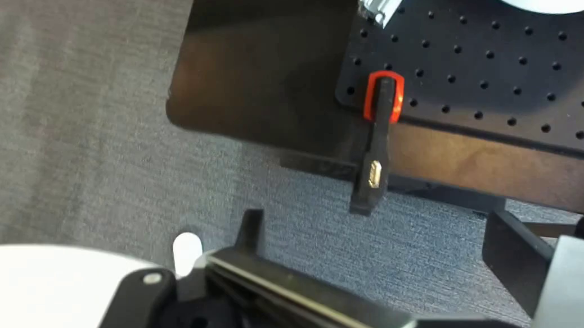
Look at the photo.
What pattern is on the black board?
A regular grid of round holes

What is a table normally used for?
A table is normally used to hold things on a flat, raised surface.

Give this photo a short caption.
A robot's gripper camera looks down at a dark table edge above a grey carpet.

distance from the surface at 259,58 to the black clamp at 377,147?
Close to 15.5 centimetres.

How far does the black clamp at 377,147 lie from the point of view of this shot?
It's about 32.2 centimetres away.

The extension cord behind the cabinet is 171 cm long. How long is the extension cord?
The extension cord is 171 cm long.

